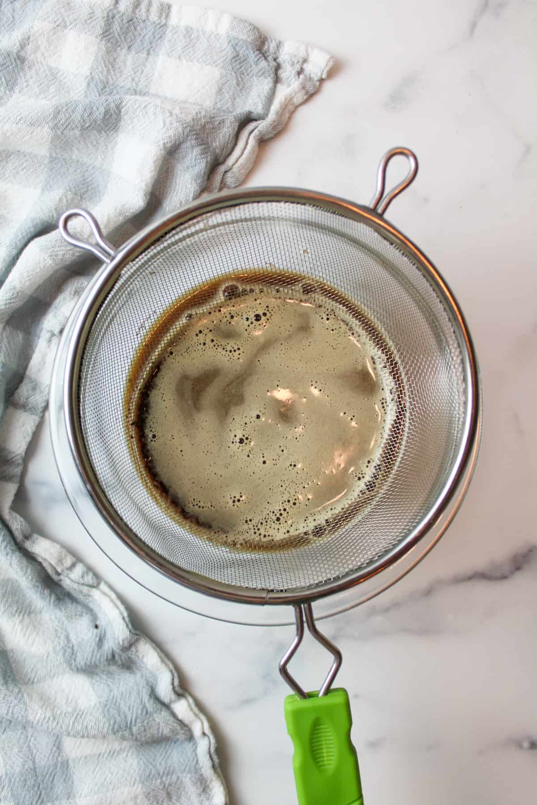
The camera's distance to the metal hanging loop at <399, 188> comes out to four hundred ninety-two millimetres.
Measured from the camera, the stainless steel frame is four hundred ninety-nine millimetres away.
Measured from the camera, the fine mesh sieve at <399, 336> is five hundred seventy-three millimetres away.
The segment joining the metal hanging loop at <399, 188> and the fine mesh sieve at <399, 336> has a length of one hundred two millimetres.
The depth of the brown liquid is five hundred sixty-five millimetres.
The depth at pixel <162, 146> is five hundred sixty-one millimetres.
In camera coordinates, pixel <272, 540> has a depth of five hundred sixty-three millimetres.
